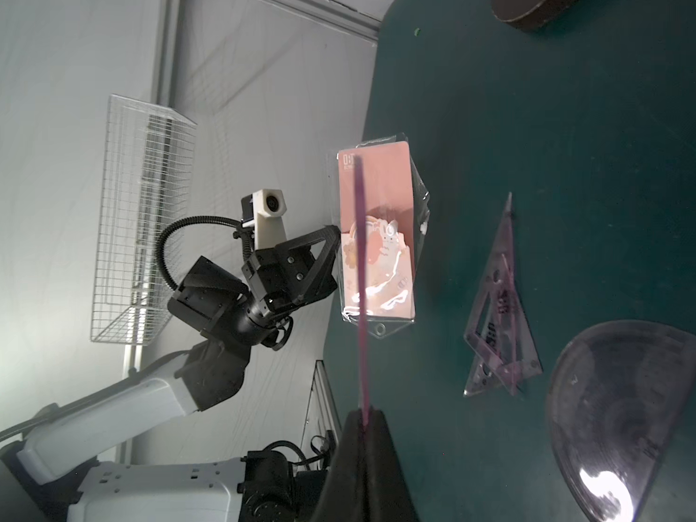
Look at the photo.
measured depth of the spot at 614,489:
15 centimetres.
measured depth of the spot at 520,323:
21 centimetres.
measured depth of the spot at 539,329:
20 centimetres.
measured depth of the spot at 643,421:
14 centimetres.
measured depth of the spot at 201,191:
64 centimetres.
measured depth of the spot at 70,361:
65 centimetres.
